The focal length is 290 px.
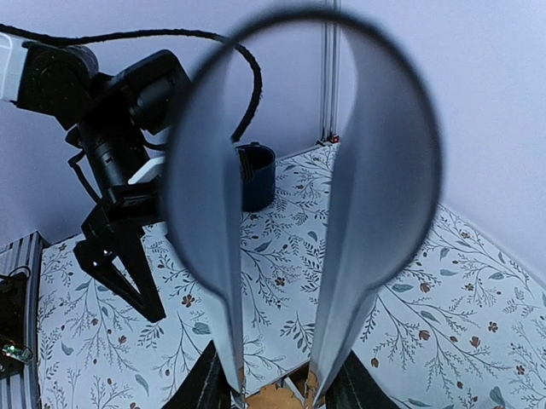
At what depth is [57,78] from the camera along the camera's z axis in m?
0.173

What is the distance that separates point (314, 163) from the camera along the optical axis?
1.988ft

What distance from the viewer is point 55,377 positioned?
253mm

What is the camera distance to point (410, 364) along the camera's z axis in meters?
0.272

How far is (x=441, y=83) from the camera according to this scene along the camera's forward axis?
41.1cm

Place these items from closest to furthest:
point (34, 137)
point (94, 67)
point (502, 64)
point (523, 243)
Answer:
1. point (94, 67)
2. point (502, 64)
3. point (523, 243)
4. point (34, 137)

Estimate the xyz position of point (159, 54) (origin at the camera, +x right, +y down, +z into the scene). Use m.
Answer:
(-0.106, -0.136, 0.230)

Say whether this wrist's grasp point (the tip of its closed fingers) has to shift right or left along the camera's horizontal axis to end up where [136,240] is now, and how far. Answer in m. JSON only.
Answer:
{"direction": "left", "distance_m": 0.098}

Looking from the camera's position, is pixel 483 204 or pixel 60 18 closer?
pixel 60 18

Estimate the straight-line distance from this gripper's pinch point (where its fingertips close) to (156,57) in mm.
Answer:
251

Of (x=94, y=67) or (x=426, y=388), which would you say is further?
(x=426, y=388)

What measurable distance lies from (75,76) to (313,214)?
0.395 meters

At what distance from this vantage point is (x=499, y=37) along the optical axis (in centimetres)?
28.6

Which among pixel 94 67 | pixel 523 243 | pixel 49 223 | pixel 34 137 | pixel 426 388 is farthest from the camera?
pixel 49 223

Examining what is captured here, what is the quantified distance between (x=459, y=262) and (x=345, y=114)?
431mm

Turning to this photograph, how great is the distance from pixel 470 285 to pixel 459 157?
0.730 feet

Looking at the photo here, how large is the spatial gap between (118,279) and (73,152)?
1.296 feet

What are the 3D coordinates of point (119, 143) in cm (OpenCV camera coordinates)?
(-13.4, -5.2, 22.6)

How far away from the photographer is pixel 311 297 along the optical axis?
0.359 meters

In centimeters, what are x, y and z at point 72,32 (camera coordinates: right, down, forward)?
(-32.4, -27.4, 33.3)

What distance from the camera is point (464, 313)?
31.1 centimetres

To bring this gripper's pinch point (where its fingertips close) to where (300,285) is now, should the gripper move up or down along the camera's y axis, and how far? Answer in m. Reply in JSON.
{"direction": "down", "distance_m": 0.057}

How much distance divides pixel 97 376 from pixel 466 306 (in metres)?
0.485

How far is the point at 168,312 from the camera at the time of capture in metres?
0.345

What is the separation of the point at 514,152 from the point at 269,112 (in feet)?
1.607

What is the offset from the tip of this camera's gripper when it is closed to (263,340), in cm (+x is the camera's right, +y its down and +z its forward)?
(-1.4, 10.8, 22.1)

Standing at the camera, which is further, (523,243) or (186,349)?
(523,243)
